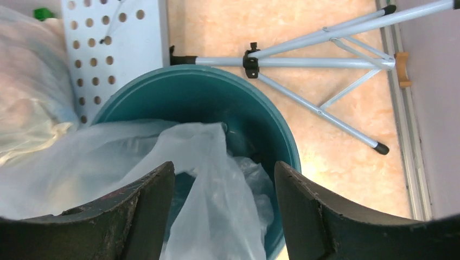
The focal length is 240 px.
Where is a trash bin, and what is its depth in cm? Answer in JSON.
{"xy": [183, 93], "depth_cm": 30.1}
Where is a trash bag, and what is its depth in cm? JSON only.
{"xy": [39, 117], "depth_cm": 40.6}
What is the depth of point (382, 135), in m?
0.479
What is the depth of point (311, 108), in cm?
47.4
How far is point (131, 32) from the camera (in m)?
0.498
